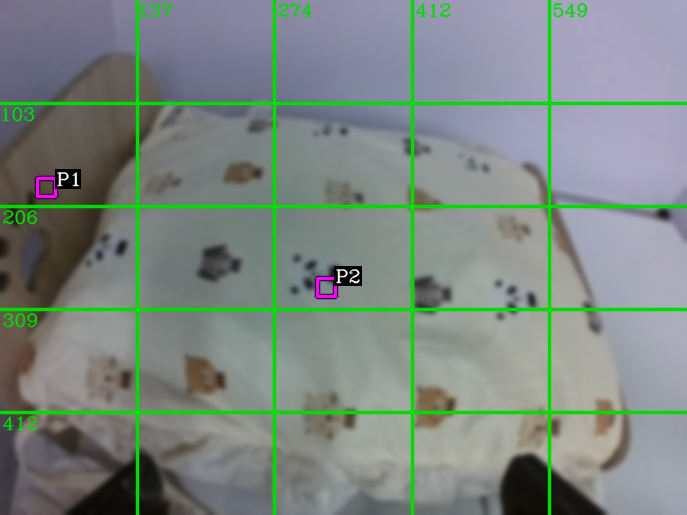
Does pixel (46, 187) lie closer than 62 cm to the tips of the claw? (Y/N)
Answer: Y
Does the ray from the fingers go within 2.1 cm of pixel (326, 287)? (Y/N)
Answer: N
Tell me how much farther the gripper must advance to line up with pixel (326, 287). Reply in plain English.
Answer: 18.0 cm.
